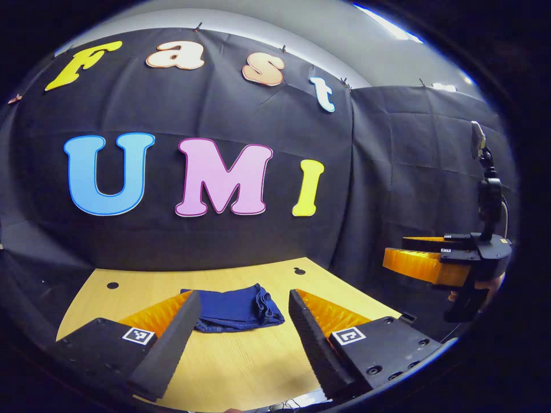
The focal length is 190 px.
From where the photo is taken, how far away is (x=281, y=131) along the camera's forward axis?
705mm

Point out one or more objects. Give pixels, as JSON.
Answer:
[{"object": "wooden tabletop", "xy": [235, 367]}]

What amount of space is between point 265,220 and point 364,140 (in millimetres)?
827

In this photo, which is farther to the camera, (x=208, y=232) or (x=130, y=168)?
(x=208, y=232)

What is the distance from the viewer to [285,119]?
2.305 ft

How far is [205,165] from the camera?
1.912 ft

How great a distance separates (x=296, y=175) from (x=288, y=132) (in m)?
0.21

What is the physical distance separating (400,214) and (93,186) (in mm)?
1390

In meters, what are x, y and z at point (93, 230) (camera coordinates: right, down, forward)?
(-0.652, 0.099, 0.415)

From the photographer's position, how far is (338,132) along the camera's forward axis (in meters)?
0.89

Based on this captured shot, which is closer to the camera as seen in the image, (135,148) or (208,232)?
(135,148)

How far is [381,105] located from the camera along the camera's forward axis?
0.86m

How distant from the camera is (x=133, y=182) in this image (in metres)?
0.46

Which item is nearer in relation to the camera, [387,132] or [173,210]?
[173,210]

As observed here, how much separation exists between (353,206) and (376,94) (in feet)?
2.89

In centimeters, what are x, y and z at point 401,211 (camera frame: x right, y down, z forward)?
(71.5, 2.5, 85.6)

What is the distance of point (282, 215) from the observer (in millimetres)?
807

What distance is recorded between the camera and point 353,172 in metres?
1.02
